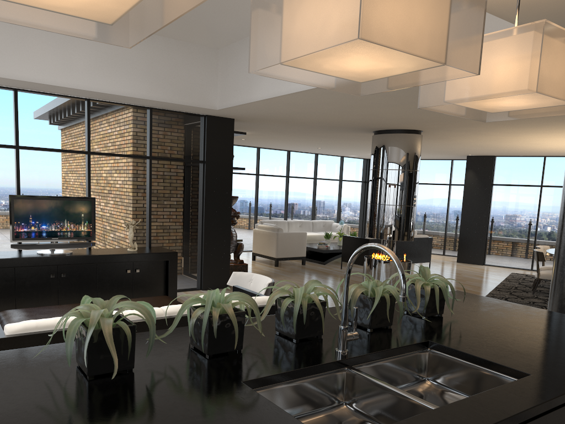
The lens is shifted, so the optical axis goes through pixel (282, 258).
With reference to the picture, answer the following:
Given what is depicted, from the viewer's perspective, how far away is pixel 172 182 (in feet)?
24.2

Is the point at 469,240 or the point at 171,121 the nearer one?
the point at 171,121

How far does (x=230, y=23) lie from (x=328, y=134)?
3.63 metres

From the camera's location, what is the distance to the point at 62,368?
1.51m

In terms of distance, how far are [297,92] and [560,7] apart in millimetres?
3067

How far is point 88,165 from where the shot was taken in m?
6.59

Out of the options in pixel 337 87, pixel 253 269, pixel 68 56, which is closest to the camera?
pixel 337 87

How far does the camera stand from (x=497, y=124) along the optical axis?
7056 mm

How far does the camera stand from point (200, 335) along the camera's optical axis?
66.8 inches

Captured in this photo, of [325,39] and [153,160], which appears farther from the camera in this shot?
[153,160]

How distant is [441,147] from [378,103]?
537 cm

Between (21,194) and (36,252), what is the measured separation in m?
0.82

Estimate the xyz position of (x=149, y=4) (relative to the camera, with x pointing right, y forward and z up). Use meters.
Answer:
(-0.36, 1.31, 0.68)

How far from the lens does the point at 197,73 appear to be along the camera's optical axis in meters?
6.68

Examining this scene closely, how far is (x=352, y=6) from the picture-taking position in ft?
4.17

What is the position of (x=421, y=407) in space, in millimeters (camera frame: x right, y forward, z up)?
(417, 1458, -444)

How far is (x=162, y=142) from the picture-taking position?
7193mm

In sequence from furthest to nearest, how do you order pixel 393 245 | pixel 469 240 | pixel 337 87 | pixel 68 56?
pixel 469 240, pixel 393 245, pixel 68 56, pixel 337 87

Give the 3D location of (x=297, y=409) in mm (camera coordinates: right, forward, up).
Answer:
(48, 1614, -501)

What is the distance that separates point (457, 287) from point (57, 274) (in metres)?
6.80

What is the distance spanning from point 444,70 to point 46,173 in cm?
595

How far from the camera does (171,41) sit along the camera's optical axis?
6.41m

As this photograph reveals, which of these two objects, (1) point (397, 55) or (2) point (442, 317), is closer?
(1) point (397, 55)
